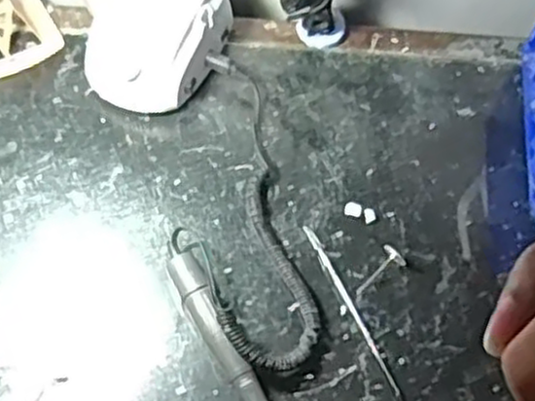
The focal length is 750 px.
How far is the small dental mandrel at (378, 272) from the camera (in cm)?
62.9
